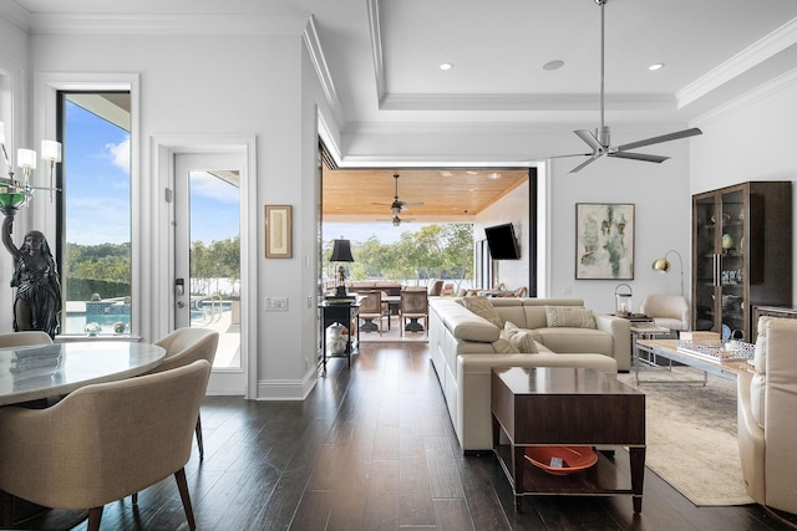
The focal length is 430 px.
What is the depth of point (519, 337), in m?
3.100
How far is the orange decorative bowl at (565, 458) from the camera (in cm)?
228.3
